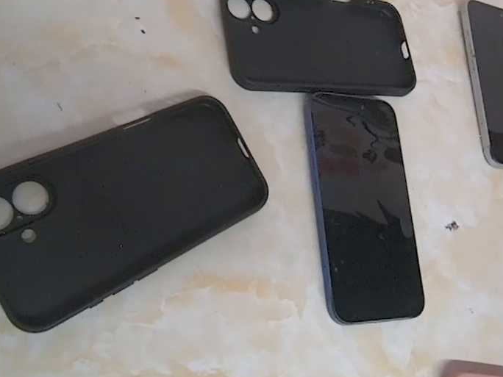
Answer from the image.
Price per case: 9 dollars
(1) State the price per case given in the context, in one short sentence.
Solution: Each case costs 9 dollars.
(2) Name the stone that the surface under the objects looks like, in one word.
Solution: Marble
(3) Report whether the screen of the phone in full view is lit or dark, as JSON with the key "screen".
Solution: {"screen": "dark"}
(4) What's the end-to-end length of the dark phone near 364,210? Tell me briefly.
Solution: Probably 14.6 cm.
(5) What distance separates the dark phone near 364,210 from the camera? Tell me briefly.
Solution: About 32.7 cm.
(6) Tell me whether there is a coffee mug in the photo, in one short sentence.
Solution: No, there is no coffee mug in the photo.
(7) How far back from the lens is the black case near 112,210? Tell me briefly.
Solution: That's 26.0 cm.
